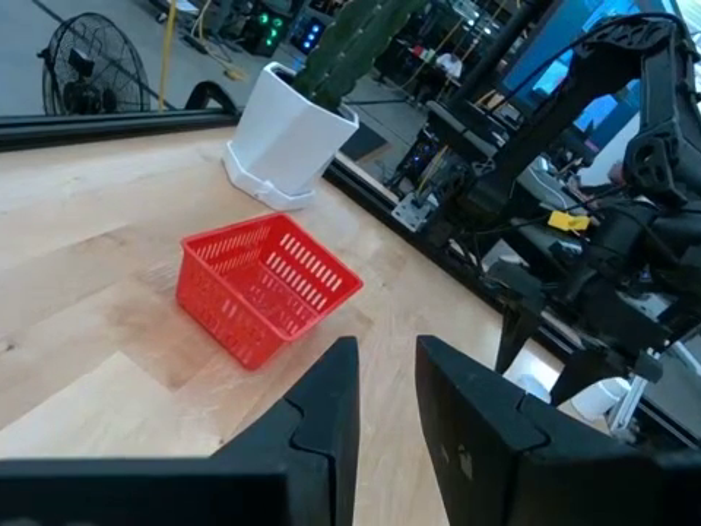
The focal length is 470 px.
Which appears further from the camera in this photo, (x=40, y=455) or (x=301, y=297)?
(x=301, y=297)

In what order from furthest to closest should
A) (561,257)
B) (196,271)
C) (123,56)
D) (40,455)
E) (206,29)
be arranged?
(206,29)
(123,56)
(561,257)
(196,271)
(40,455)

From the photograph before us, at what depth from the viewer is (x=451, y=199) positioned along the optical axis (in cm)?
77.6

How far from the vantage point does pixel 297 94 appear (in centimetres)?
53.3

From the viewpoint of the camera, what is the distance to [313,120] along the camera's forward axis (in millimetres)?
544

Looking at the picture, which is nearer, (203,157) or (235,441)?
(235,441)

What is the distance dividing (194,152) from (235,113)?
0.531ft

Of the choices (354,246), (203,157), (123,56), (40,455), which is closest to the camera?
(40,455)

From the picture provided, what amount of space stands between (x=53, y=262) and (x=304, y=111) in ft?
1.01

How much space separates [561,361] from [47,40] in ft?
9.97

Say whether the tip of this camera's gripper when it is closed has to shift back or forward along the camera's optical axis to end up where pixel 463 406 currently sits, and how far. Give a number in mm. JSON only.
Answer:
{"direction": "back", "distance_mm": 35}

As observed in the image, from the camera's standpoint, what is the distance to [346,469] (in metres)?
0.07

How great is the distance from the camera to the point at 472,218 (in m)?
0.79

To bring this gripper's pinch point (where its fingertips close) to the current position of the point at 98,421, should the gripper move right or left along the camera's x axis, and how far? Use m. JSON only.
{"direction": "left", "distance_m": 0.155}

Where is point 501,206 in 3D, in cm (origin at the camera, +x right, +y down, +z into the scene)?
(23.6, -8.8, 74.6)

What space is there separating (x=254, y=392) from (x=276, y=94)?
1.139 feet

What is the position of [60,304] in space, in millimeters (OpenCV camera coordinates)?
(-198, 28, 315)

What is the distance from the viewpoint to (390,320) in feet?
1.84

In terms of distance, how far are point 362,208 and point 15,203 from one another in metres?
0.52

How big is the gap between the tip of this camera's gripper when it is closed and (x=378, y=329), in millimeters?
425

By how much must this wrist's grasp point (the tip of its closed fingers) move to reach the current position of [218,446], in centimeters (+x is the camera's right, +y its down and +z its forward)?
(-9.4, 9.9, 19.4)

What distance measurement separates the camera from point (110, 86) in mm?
1676

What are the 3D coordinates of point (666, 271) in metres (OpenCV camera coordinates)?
(0.268, 0.007, 0.404)

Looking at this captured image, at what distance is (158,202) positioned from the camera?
1.540ft

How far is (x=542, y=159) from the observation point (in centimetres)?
152.3

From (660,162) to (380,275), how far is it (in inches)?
13.24

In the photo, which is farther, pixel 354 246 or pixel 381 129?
pixel 381 129
